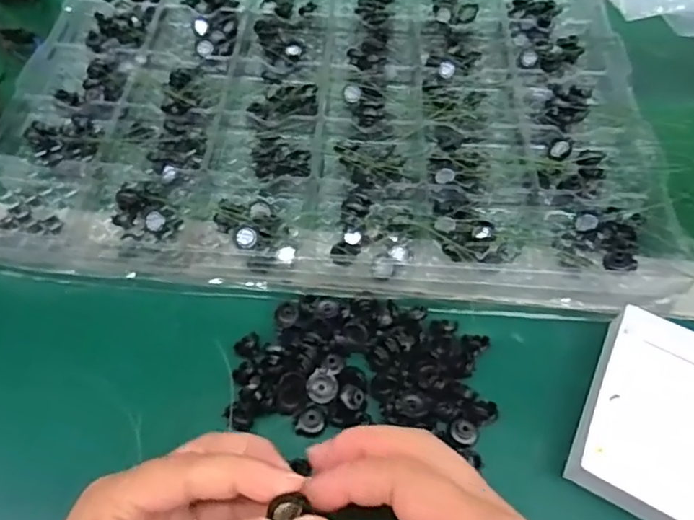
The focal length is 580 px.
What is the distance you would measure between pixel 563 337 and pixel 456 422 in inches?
3.39

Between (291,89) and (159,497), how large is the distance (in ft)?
0.985

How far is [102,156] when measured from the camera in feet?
1.258

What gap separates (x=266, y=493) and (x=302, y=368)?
0.358ft

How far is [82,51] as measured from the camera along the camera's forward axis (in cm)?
44.8

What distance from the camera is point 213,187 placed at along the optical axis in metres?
0.380

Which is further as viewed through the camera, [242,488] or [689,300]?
[689,300]

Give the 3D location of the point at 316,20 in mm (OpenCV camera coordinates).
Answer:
(-26, -203, 475)

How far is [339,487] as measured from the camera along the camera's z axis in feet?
0.715

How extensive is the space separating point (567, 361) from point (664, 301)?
6.6 cm

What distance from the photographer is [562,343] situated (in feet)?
1.138

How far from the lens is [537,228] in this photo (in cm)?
36.8

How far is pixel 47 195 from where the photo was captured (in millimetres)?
362

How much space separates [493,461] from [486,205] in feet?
0.509

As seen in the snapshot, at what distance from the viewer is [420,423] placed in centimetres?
31.3

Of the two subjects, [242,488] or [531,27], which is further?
[531,27]

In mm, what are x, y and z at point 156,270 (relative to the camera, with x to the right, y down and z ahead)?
(-121, 6, 361)

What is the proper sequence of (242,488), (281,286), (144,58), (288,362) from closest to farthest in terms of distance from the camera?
(242,488) < (288,362) < (281,286) < (144,58)

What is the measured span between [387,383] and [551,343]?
0.102 metres

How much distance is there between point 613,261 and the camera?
0.345 meters

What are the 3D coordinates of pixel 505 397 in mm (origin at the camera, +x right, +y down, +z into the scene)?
(87, 75, 330)

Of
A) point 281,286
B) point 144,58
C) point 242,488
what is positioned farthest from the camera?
point 144,58

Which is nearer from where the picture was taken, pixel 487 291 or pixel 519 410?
pixel 519 410
